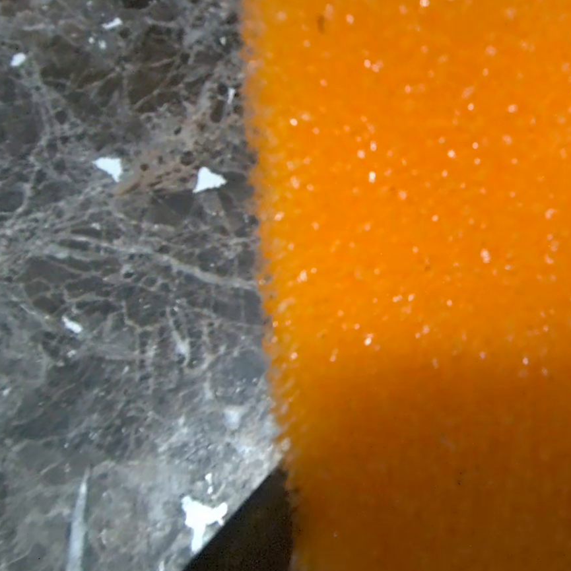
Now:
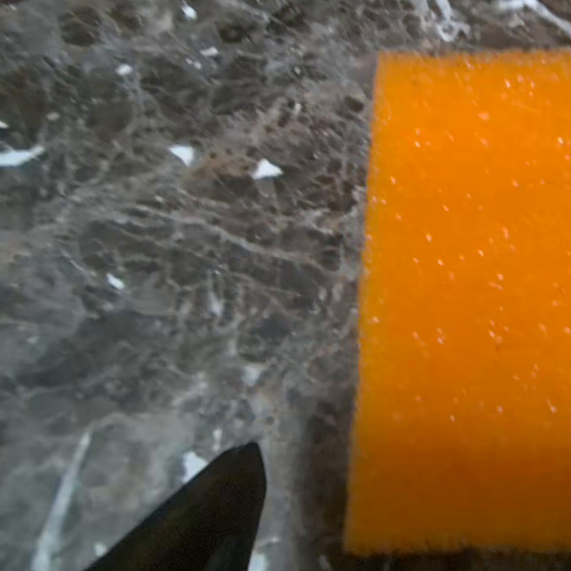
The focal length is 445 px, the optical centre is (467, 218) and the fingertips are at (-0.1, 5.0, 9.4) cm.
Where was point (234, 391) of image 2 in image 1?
[217, 435]
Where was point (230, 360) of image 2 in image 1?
[207, 404]
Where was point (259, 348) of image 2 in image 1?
[236, 390]
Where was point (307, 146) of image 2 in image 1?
[250, 145]
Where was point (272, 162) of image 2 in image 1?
[212, 170]
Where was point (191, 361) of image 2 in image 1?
[168, 406]
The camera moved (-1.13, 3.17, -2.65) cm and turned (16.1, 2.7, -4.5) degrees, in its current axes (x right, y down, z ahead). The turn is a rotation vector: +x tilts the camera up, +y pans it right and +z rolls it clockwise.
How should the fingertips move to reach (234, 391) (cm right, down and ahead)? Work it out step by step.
Same point in image 1: (217, 435)
Lens distortion: small
Without the rotation = (217, 435) rotated by (-16.1, -2.7, 4.5) degrees = (106, 603)
Shift in y = 603 - 391 = 212 px
Pixels from centre = 603 - 218 = 385 px
Depth = (focal length × move down - pixels from centre × move ahead) / shift = (445 × 3.17 - 385 × (-2.65)) / 212 = (1410.65 - (-1020.25)) / 212 = 2430.9 / 212 = 11.5 cm
Right of the camera ≈ -6.0 cm
Down from the camera ≈ 4.2 cm
Offset = (right, down, depth) - fingertips = (-6.0, 4.2, 11.5) - (-0.1, 5.0, 9.4) = (-5.9, -0.8, 2.1) cm
Would the fingertips close on that exact spot? no
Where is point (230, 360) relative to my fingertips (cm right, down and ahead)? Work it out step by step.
Same point in image 1: (207, 404)
Lens distortion: small
Without the rotation = (207, 404) rotated by (-16.1, -2.7, 4.5) degrees = (105, 557)
Shift in y = 557 - 360 = 197 px
Pixels from centre = 557 - 218 = 339 px
Depth = (focal length × move down - pixels from centre × move ahead) / shift = (445 × 3.17 - 339 × (-2.65)) / 197 = (1410.65 - (-898.35)) / 197 = 2309 / 197 = 11.7 cm
Right of the camera ≈ -6.3 cm
Down from the camera ≈ 3.5 cm
Offset = (right, down, depth) - fingertips = (-6.3, 3.5, 11.7) - (-0.1, 5.0, 9.4) = (-6.2, -1.5, 2.3) cm
Would the fingertips close on that exact spot? no
